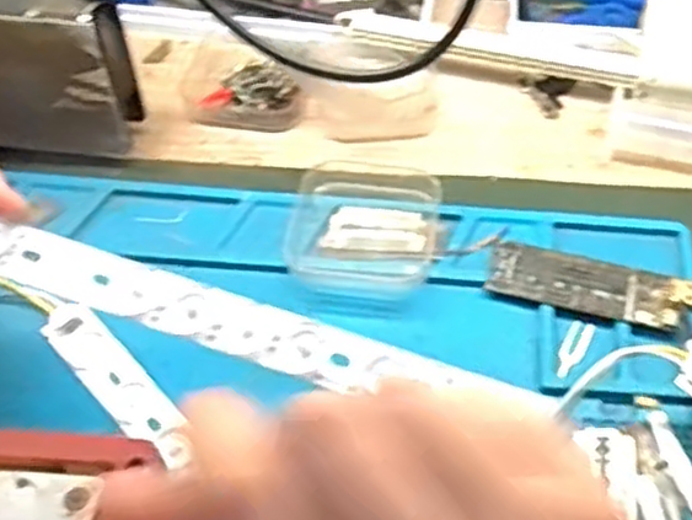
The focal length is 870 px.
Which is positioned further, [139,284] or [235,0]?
[235,0]

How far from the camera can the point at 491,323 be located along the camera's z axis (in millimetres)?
370

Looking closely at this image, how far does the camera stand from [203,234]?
407 mm

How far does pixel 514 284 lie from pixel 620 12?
0.637 feet

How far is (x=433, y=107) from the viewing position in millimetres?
446

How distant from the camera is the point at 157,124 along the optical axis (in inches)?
17.75

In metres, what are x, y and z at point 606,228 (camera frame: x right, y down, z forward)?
(0.121, -0.015, 0.393)

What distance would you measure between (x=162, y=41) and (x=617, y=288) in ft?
0.93

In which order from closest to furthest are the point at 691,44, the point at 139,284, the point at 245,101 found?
the point at 139,284
the point at 691,44
the point at 245,101

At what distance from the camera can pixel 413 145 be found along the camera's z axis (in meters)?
0.44

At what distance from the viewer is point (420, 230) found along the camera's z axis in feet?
1.30

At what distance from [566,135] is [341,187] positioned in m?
0.12

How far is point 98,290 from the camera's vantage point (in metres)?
0.31

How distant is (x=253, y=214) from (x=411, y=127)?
9.4 centimetres

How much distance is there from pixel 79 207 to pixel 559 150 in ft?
0.76

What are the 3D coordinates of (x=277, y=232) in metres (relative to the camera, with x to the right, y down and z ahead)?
(-0.029, -0.013, 0.400)

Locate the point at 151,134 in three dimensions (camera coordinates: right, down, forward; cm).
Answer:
(-9.5, -6.4, 45.0)

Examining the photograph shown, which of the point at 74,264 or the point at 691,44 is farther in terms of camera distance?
the point at 691,44

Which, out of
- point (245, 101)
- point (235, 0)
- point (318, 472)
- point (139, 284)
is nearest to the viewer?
point (318, 472)

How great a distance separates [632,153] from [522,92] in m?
0.07

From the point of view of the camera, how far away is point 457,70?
1.481ft

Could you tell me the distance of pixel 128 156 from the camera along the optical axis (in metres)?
0.44
